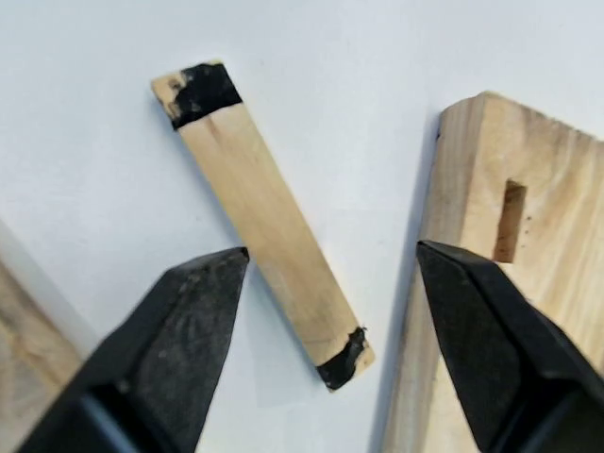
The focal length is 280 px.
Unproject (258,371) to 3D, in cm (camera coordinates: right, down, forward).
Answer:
(-2.7, 5.7, 12.4)

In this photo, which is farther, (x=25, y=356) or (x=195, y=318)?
(x=25, y=356)

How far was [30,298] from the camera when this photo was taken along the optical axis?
3.91 inches

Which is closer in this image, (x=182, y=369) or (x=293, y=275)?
(x=182, y=369)

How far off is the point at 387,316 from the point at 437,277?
0.067 m

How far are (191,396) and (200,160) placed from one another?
0.077 metres

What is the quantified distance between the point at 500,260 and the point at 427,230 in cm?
3.4

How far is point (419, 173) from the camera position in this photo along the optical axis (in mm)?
144

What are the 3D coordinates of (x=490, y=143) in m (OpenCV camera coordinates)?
(0.073, -0.042, 0.123)

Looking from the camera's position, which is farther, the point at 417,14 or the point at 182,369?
the point at 417,14

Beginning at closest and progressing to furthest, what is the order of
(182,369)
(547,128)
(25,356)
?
1. (182,369)
2. (25,356)
3. (547,128)

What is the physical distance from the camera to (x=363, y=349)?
130mm

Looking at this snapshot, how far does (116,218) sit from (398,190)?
4.75 inches

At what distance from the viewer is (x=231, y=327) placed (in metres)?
0.088

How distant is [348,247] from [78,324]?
0.110m

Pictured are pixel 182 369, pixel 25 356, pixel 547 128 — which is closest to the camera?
pixel 182 369

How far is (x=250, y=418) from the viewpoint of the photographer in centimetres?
12.5

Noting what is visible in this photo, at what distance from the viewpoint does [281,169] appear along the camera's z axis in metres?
0.121

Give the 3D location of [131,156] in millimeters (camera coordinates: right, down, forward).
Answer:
(-69, -31, 106)

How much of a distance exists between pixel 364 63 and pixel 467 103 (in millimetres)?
50

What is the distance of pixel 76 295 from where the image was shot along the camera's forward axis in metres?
0.104

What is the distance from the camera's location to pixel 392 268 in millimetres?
143

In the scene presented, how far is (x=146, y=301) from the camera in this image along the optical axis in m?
0.061
